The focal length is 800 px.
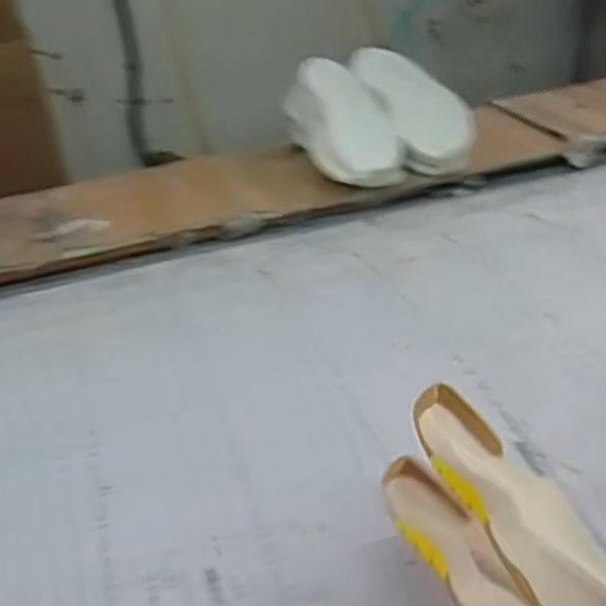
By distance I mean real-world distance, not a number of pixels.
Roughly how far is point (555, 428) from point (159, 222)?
2.152 ft

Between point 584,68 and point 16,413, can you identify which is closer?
point 16,413

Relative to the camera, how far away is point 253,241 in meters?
1.14

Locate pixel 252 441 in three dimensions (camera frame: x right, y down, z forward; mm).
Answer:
(-48, 131, 748)

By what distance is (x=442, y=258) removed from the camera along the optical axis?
3.454 ft

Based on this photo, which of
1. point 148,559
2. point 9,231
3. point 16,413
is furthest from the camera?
point 9,231

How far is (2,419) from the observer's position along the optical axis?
0.82 metres

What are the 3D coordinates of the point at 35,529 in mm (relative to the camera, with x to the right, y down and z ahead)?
(-227, 193, 666)

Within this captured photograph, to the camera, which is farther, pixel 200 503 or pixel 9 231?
pixel 9 231

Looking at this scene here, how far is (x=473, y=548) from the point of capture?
48.4 cm

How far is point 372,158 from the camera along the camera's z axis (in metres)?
1.20

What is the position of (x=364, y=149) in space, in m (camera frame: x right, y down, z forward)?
(0.091, -0.227, 1.213)

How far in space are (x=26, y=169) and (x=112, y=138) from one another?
0.44m

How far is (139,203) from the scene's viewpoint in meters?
1.20

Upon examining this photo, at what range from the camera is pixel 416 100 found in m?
1.26

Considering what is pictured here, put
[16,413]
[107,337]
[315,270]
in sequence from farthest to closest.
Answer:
1. [315,270]
2. [107,337]
3. [16,413]

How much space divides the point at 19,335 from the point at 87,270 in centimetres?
16.0

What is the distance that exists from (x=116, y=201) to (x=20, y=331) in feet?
1.09

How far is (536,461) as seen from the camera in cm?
70.8

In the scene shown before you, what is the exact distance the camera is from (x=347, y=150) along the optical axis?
121.5cm

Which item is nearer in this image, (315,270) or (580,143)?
(315,270)

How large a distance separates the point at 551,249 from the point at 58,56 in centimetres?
176.8

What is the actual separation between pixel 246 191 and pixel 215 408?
0.47m
